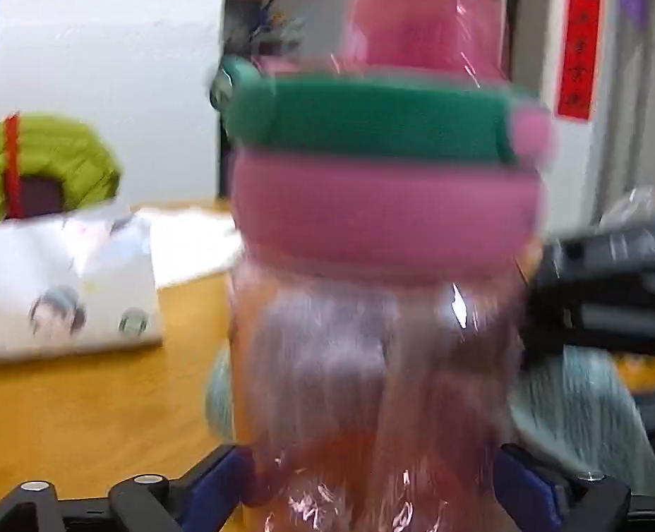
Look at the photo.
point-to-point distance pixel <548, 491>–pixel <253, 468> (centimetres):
7.0
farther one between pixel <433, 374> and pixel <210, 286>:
pixel <210, 286>
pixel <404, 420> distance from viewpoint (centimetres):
10.7
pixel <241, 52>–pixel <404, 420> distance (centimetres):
397.2
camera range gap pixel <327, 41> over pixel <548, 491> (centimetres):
316.4
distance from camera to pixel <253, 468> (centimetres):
12.1
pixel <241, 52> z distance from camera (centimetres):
366.5
